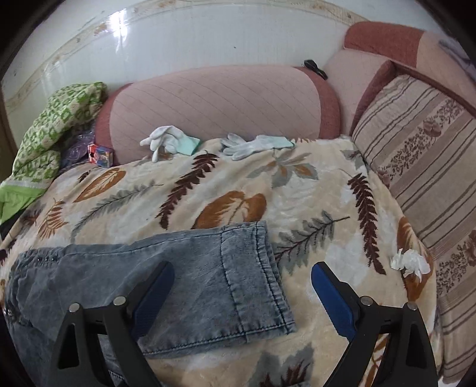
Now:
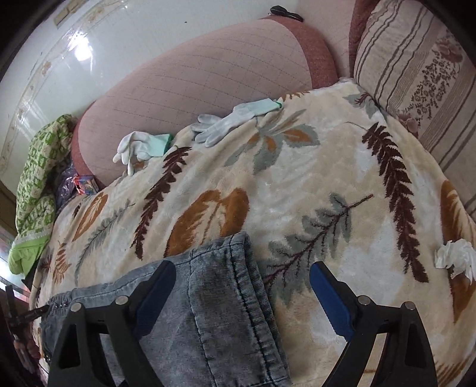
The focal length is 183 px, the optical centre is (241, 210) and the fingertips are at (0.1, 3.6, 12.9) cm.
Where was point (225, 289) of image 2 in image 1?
[249, 255]
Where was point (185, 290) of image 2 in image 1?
[217, 253]
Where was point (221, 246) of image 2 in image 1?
[250, 226]
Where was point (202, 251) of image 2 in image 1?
[233, 228]
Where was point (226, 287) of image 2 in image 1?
[250, 254]
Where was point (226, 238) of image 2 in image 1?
[251, 222]
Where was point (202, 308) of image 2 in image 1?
[233, 265]
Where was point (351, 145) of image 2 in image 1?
[339, 184]
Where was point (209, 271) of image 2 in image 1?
[240, 239]
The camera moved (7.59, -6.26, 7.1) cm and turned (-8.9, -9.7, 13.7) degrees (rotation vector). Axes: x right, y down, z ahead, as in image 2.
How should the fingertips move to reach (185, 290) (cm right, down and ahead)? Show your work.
In image 1: (217, 253)
Lens distortion: too large to triangulate
Estimated depth ≈ 17.1 cm
Right of the camera ≈ -5.9 cm
Down from the camera ≈ 8.4 cm
Offset = (right, down, depth) − fingertips = (-5.9, 8.4, 17.1) − (0.1, 3.6, 12.9) = (-6.0, 4.8, 4.2) cm
If I closed now, would that point be between the fingertips? no
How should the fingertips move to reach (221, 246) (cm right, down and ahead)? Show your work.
In image 1: (250, 226)
Lens distortion: small
With the camera's turn undone = (250, 226) rotated by (8.9, 9.7, -13.7) degrees = (282, 191)
Parallax in x = 282 − 221 = 61 px
Pixels from centre = 282 − 241 = 41 px
Depth = (focal length × move right − pixels from centre × move ahead) / parallax = (183 × 7.59 − 41 × 7.1) / 61 = (1388.97 − 291.1) / 61 = 1097.87 / 61 = 18.0 cm
Right of the camera = (x − centre x) × depth / focal length = (221 − 241) × 18.0 / 183 = -2.0 cm
Down from the camera = (y − centre y) × depth / focal length = (246 − 210) × 18.0 / 183 = 3.5 cm
Offset = (right, down, depth) − fingertips = (-2.0, 3.5, 18.0) − (0.1, 3.6, 12.9) = (-2.1, -0.1, 5.1) cm
If I closed now, would that point be between the fingertips? no
